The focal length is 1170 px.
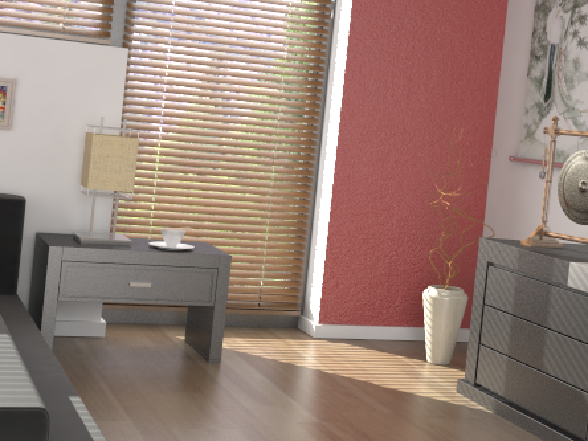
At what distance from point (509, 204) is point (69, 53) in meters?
2.09

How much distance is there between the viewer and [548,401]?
3.97 meters

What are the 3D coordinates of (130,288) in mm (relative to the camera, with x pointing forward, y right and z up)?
(4564, -619, -254)

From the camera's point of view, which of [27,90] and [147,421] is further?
[27,90]

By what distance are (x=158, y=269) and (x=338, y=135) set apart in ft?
3.90

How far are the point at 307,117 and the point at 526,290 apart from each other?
173cm

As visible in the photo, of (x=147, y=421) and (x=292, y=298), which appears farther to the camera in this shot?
(x=292, y=298)

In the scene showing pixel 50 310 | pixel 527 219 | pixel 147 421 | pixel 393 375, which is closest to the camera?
pixel 147 421

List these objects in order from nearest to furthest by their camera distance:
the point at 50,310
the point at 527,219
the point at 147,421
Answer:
the point at 147,421 → the point at 50,310 → the point at 527,219

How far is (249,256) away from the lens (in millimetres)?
5521

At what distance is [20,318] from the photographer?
4.24 metres

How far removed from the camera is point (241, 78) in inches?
213

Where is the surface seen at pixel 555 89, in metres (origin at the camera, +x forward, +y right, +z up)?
(5.05, 1.14, 0.57)

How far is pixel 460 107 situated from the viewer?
552cm

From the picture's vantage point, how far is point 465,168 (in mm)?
5564

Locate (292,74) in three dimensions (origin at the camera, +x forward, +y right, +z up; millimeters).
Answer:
(5407, -9, 673)

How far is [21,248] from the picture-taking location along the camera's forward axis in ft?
15.9

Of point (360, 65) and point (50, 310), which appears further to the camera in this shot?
point (360, 65)

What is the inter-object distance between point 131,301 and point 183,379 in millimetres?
400

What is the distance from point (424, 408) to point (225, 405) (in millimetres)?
729

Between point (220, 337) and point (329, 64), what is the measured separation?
1.51 m

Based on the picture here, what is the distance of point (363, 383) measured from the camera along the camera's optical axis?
4566mm

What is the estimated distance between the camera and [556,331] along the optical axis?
3.98 metres
